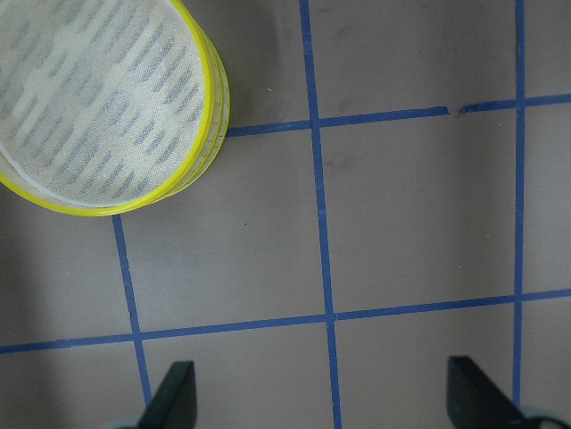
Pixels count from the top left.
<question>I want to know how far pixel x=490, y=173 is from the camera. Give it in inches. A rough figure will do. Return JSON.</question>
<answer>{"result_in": 19}</answer>
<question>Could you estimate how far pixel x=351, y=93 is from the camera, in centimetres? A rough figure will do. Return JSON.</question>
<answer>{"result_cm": 46}</answer>
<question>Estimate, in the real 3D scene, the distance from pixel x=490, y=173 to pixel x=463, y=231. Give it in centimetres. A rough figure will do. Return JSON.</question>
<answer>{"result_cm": 7}</answer>
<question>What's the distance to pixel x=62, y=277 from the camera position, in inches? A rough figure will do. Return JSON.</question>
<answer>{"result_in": 20}</answer>
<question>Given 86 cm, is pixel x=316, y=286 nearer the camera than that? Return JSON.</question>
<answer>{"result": true}</answer>
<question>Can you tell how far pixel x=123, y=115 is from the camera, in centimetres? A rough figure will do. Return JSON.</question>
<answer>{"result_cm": 38}</answer>
